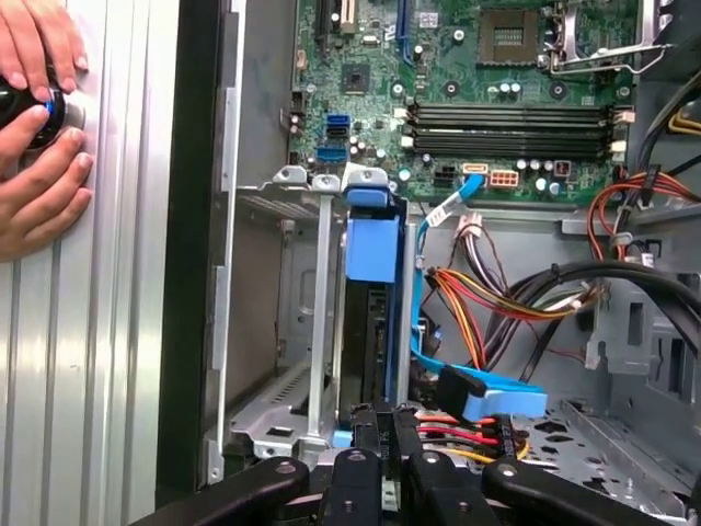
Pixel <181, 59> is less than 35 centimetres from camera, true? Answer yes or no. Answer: yes
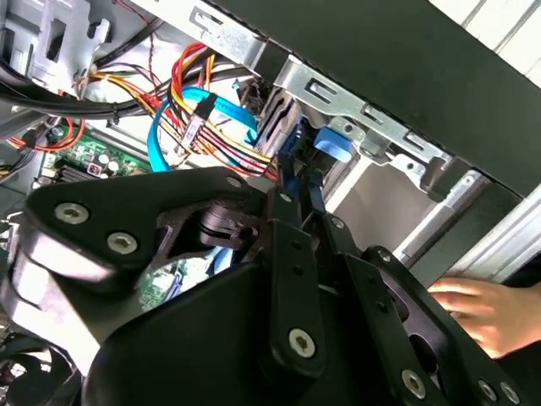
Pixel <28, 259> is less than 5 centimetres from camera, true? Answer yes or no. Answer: no
